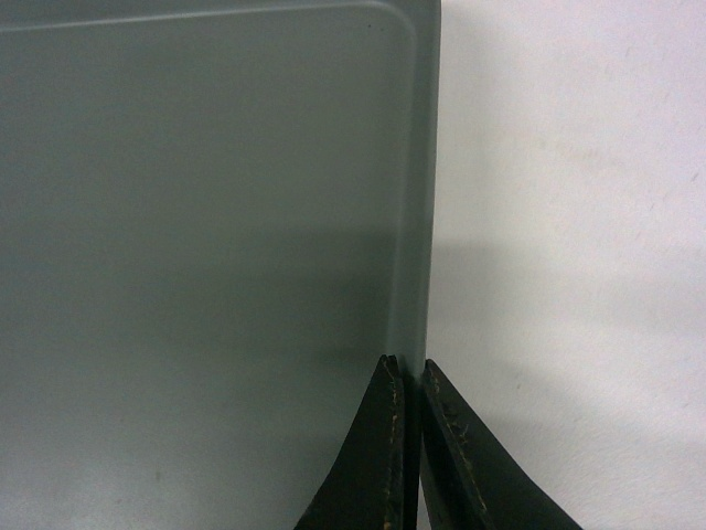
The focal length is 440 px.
Input: So how far is the point at (24, 192) from the point at (663, 478) in cm? Just the number.
Output: 20.9
Input: So how far is the point at (166, 288) from the point at (220, 64) in cm? Just the number.
Output: 8.9
Input: In terms of distance from the camera, does the point at (198, 354) exceed the point at (24, 192)? Return a boolean.
Output: False
Input: distance from camera to the point at (663, 478) in cm? Just the number.
Output: 10.8
Input: How far from the camera would you say the point at (614, 398) is in cm? Just the number.
Output: 11.7
Input: Depth reading at the point at (166, 288) in cm? Just the number.
Output: 12.5
Input: Measure the point at (614, 398) to the point at (198, 354), straight line. (in cm) Just the number.
Output: 11.0
